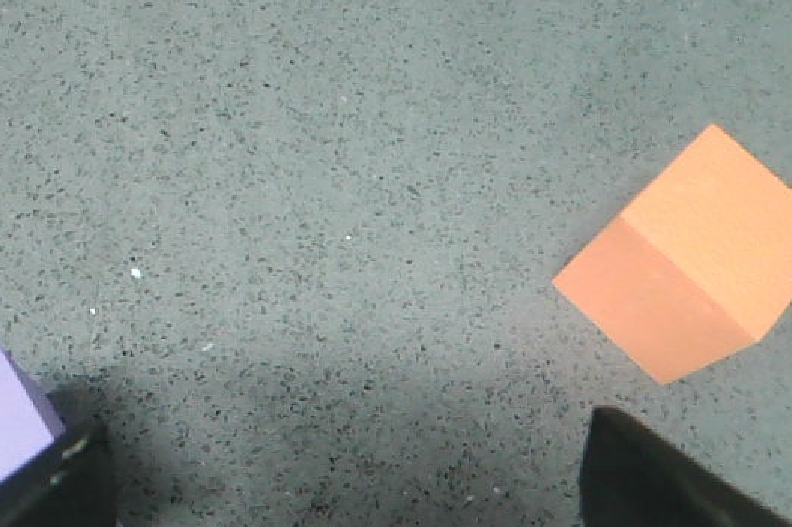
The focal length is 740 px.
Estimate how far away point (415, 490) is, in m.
0.266
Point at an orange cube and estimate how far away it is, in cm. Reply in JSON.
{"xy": [698, 269], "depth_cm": 24.8}
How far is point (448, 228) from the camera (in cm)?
30.9
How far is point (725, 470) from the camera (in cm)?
28.7
